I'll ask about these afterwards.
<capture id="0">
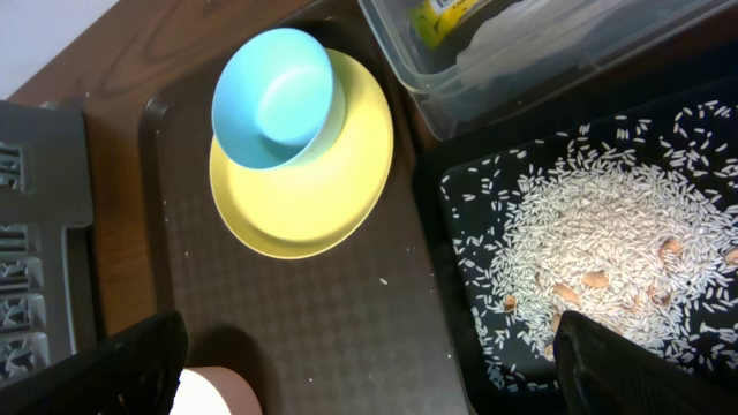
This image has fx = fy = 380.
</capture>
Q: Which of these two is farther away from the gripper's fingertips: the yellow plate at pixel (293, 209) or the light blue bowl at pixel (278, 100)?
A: the light blue bowl
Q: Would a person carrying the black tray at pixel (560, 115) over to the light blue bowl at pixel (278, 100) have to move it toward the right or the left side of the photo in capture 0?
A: left
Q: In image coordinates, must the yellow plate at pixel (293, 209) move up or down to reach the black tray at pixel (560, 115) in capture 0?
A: up
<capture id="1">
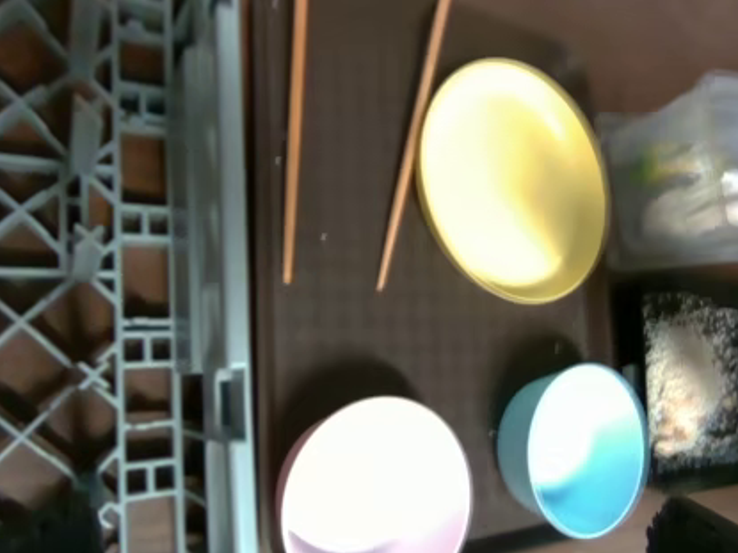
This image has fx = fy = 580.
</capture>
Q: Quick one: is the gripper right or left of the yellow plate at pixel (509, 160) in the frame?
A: left
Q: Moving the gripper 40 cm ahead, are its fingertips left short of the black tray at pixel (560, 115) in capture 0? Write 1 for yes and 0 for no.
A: 0
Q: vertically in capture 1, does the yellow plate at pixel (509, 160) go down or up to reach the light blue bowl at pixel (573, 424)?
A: down
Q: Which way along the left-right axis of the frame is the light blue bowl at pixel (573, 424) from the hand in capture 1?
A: right
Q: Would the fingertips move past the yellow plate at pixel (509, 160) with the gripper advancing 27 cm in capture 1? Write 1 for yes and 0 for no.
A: 0
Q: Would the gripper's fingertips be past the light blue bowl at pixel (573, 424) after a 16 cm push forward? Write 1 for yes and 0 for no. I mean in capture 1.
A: 0
